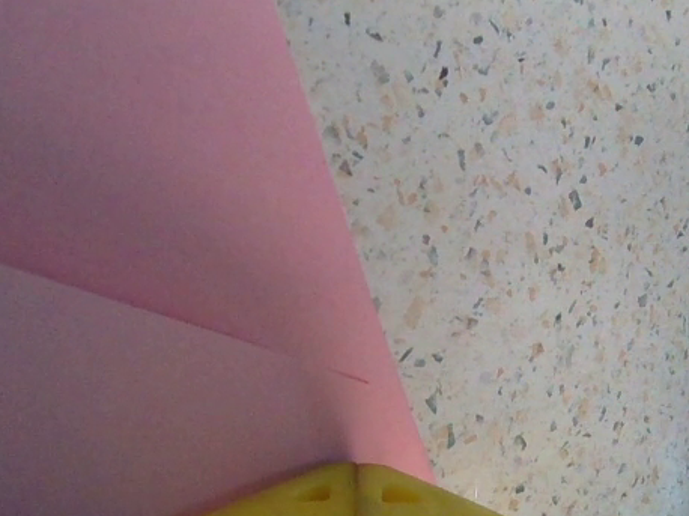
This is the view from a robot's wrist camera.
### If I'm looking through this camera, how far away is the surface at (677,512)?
Depth: 16.9 centimeters.

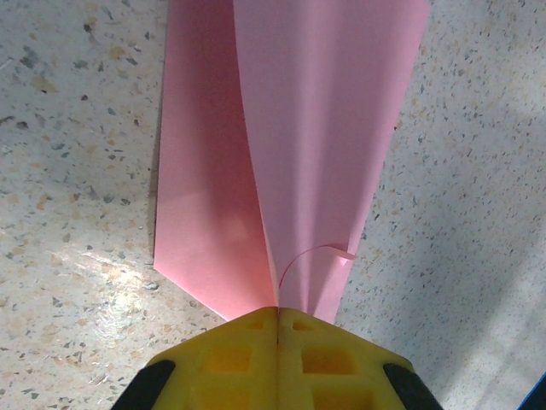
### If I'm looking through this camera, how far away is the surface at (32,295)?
Depth: 10.0 centimeters.

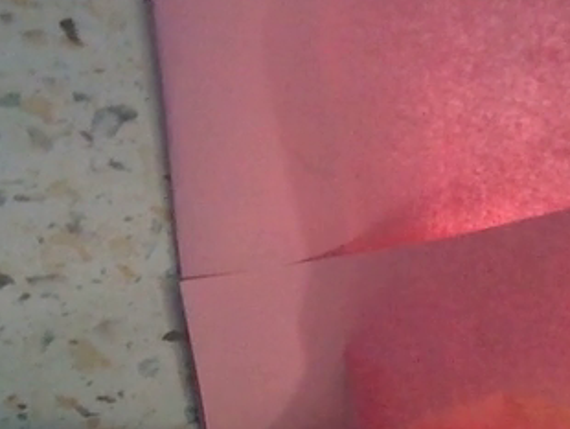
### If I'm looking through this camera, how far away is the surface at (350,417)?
Depth: 9.7 centimeters.

